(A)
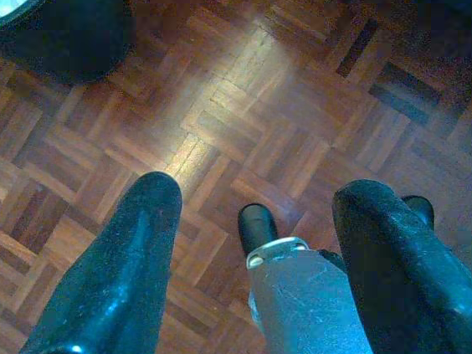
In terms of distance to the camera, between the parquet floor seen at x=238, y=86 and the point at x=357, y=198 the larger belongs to the parquet floor seen at x=238, y=86.
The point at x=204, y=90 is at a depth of 656 millimeters.
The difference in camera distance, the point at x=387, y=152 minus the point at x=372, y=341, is 561 millimeters.
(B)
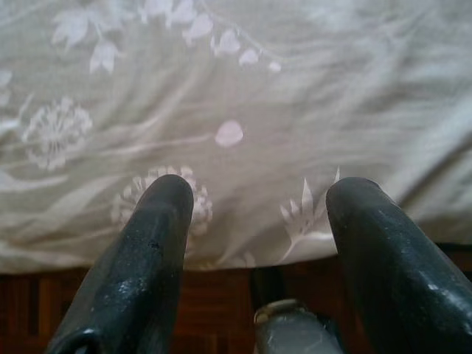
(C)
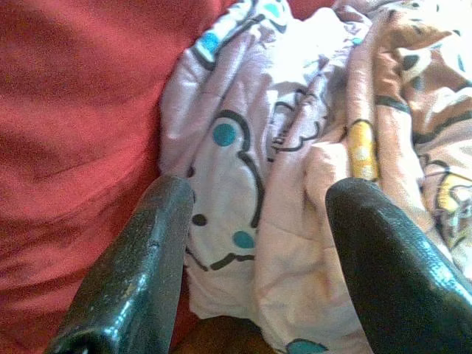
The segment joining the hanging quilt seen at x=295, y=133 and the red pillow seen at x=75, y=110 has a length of 208 millimeters.
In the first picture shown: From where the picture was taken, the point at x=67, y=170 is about 664 millimeters away.
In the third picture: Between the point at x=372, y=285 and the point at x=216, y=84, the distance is 286 millimeters.
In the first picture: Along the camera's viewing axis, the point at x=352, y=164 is 643 millimeters out.
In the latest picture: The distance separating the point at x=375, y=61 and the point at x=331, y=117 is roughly 76 millimeters.
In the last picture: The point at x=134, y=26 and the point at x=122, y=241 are 191 millimeters apart.
